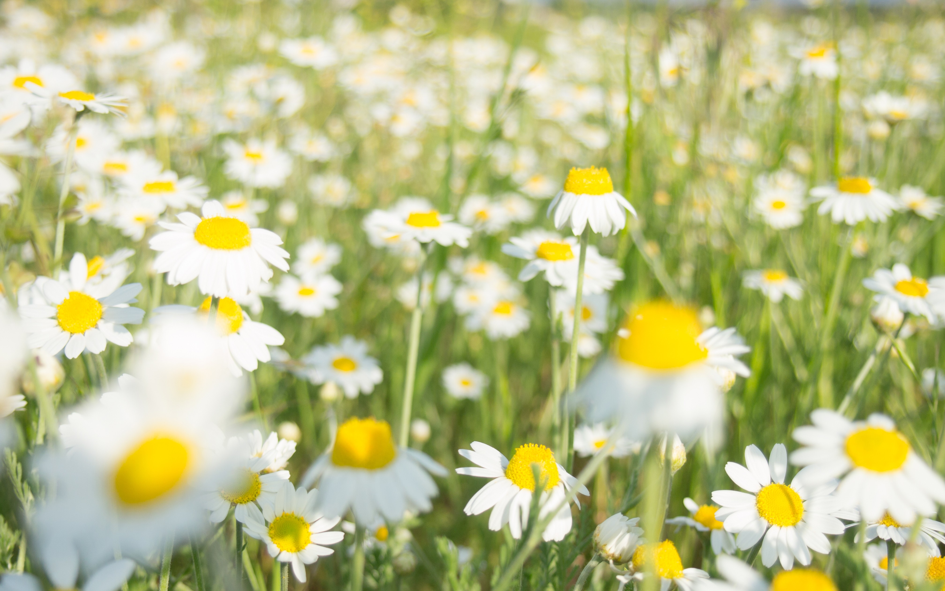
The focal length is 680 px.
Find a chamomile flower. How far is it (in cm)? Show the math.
Position in the image: (372, 474)
Opposite edges: (312, 464), (435, 485)
Apparent size = √((435 - 312)² + (485 - 464)²) = 125 px
Physical size ≈ 2.6 cm
Depth = focal length × physical size / apparent size = 680 × 2.6 / 125 = 14.1 cm
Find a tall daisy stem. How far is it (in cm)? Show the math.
Position in the image: (413, 351)
Opposite edges: (402, 445), (424, 245)
Apparent size = √((424 - 402)² + (445 - 245)²) = 201 px
Physical size ≈ 6.8 cm
Depth = focal length × physical size / apparent size = 680 × 6.8 / 201 = 23.0 cm
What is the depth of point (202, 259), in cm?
18.6
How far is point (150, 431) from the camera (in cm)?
12.8
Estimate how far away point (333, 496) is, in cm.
13.7
